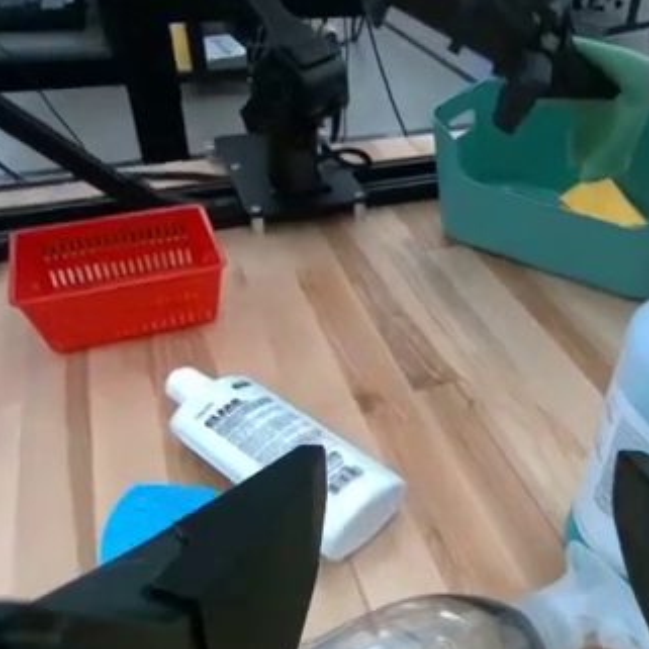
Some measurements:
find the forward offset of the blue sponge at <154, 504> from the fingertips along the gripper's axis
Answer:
23 cm
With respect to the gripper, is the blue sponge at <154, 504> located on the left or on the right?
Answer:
left
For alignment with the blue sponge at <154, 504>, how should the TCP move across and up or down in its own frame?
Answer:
16 cm to the left, 15 cm down
